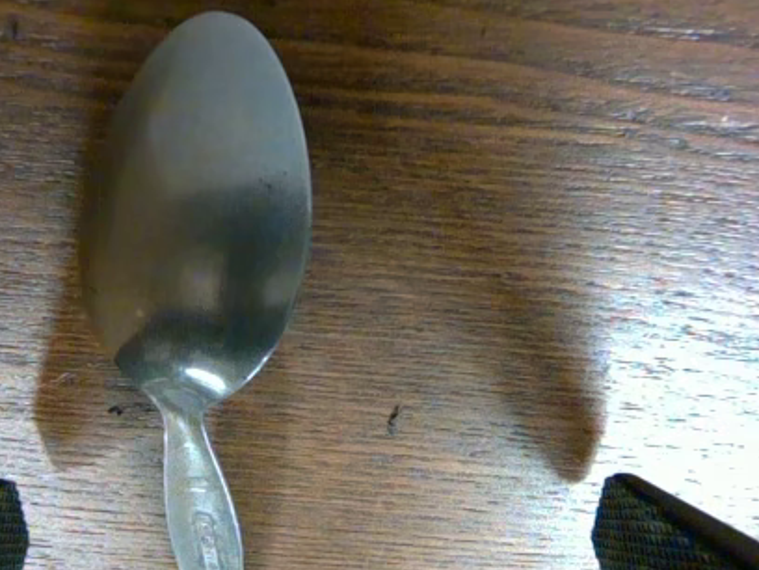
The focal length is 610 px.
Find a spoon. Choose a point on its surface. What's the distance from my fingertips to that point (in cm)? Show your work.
Where the fingertips would meet: pixel (308, 510), depth ≈ 9.5 cm
Spoon: pixel (198, 213), depth ≈ 7.2 cm
Forward = object depth − fingertip depth = 7.2 − 9.5 = -2.3 cm
Right of the fingertips ≈ -1.3 cm
Down from the fingertips ≈ -4.4 cm
Total distance = √(forward² + right² + down²) = √((-2.3)² + (-1.3)² + (-4.4)²) = 5.1 cm
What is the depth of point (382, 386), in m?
0.09
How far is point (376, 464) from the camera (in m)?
0.10
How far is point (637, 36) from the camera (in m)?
0.07
